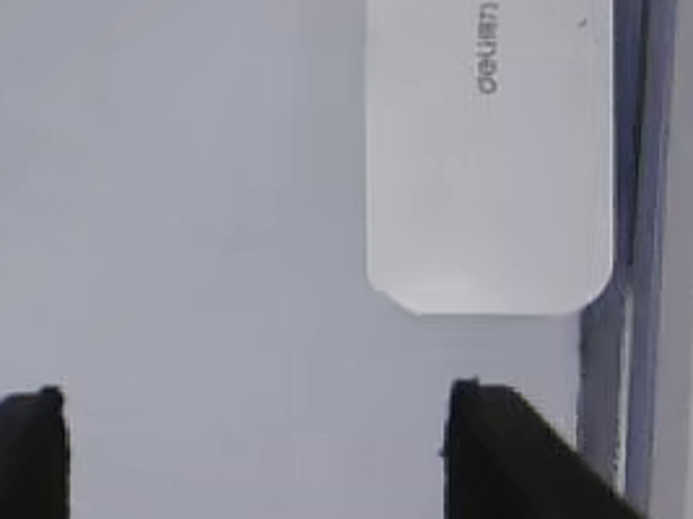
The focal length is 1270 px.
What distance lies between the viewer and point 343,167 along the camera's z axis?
0.358 m

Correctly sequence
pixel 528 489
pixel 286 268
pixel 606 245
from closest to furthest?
pixel 528 489 → pixel 606 245 → pixel 286 268

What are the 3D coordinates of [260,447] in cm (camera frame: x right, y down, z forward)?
(-2.4, 5.3, 36.3)

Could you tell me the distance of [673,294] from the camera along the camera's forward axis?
13.79 inches

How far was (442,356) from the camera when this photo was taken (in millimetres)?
354

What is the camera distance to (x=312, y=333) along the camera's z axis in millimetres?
360

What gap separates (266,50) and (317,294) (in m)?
0.071

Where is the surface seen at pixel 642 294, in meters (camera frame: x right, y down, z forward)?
(0.078, 0.009, 0.346)

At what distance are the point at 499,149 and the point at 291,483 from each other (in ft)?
0.366

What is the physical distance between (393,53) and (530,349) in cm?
8.8

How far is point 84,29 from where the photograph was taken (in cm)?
36.8

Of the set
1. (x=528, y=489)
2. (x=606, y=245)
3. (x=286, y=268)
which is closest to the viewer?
(x=528, y=489)

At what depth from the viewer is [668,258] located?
0.350 m

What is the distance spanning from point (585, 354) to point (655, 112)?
6.7 centimetres

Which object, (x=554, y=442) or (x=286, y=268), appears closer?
(x=554, y=442)

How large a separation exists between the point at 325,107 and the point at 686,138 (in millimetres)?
98

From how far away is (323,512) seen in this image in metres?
0.360

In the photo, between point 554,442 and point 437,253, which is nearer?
point 554,442

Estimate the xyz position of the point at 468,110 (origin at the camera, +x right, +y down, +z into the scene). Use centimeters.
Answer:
(3.1, -3.8, 32.9)

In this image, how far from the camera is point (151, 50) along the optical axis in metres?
0.365

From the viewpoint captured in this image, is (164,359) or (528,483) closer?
(528,483)

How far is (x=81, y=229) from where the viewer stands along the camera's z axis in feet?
1.213

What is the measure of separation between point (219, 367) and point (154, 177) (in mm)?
58
